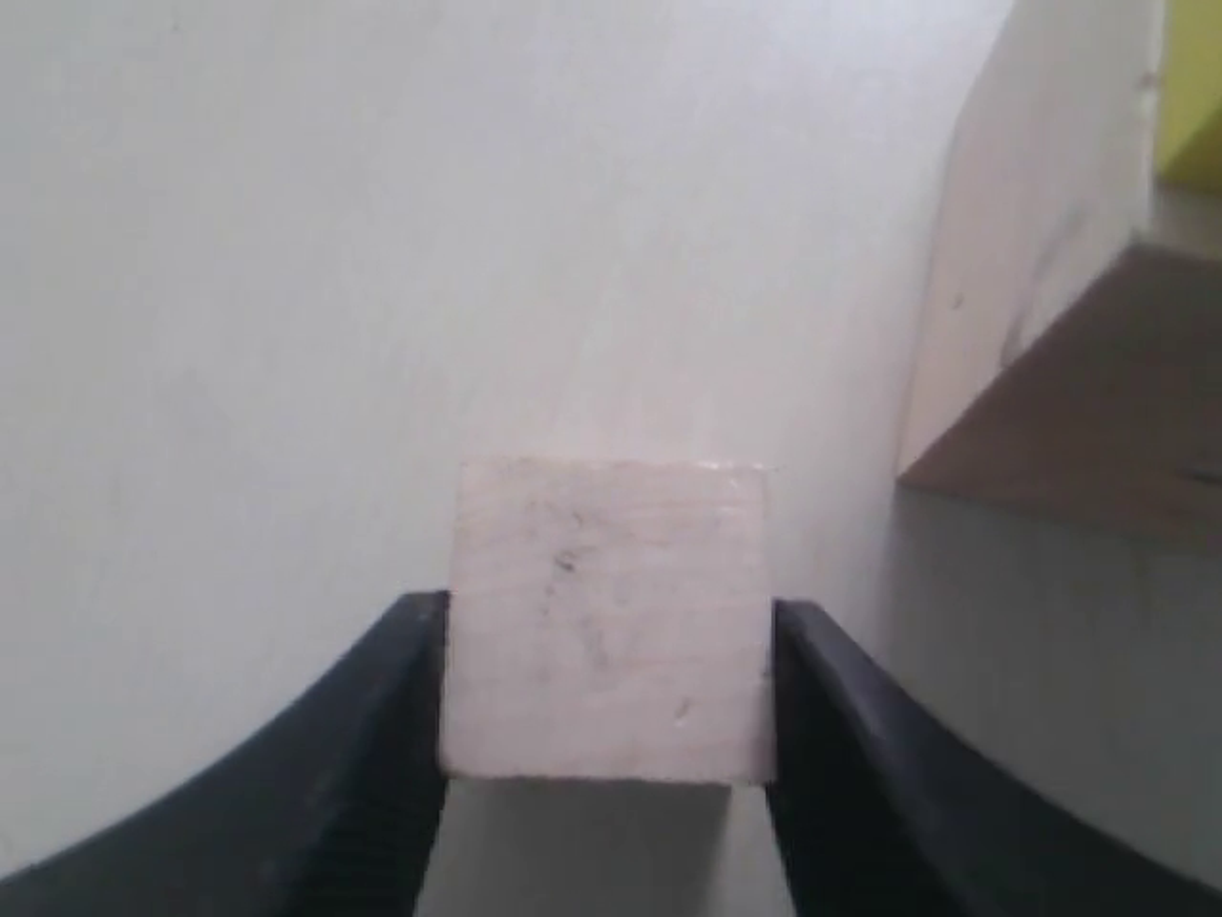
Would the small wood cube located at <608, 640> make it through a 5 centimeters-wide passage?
yep
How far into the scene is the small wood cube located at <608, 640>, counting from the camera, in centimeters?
11.3
